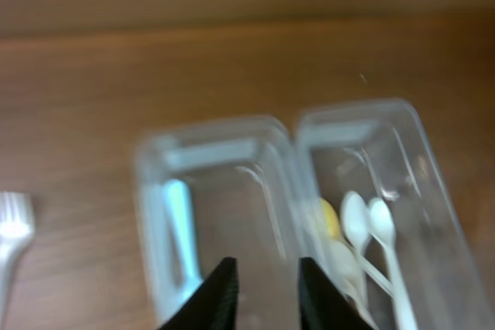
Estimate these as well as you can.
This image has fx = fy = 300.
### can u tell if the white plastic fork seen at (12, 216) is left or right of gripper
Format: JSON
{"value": "left"}

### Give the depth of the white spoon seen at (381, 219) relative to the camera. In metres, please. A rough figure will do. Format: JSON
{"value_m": 0.35}

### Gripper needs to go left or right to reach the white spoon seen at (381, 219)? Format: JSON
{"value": "right"}

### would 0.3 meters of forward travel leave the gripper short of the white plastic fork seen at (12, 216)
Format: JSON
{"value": false}

